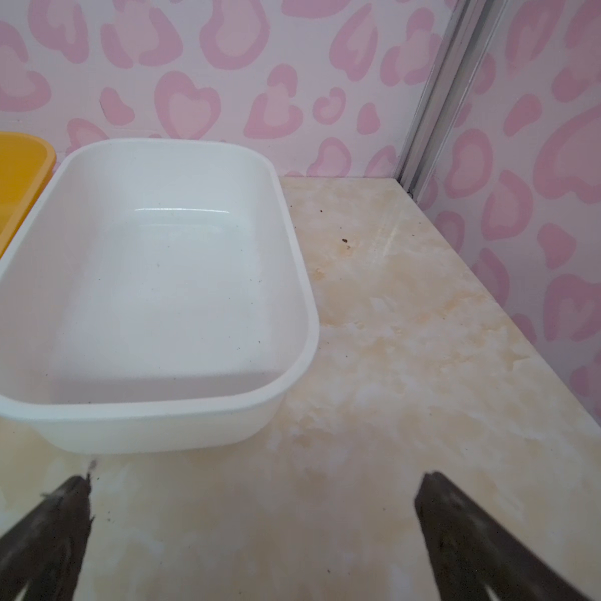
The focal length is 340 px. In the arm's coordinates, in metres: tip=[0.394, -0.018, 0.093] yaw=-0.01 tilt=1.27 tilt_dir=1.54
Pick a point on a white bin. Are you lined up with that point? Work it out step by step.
White bin: at (141, 328)
Spot straight below the gripper: (238, 565)
Offset right in the image ≈ -0.070 m
Offset up in the image ≈ 0.125 m
Image right, in the arm's axes = (cos(yaw), sin(yaw)) = (cos(-0.01), sin(-0.01)) = (1.000, -0.010)
Image up, in the arm's axes = (-sin(yaw), cos(yaw)) = (0.010, 1.000)
Move = offset right × image right + offset up × image up = -0.070 × (1.000, -0.010) + 0.125 × (0.010, 1.000) = (-0.069, 0.126) m
Target = tip + move = (0.394, -0.018) + (-0.069, 0.126) = (0.325, 0.108) m
Distance to move = √((-0.069)² + 0.126²) = 0.144 m
Lined up (within 0.02 m)? 0.144 ≥ 0.02, so no
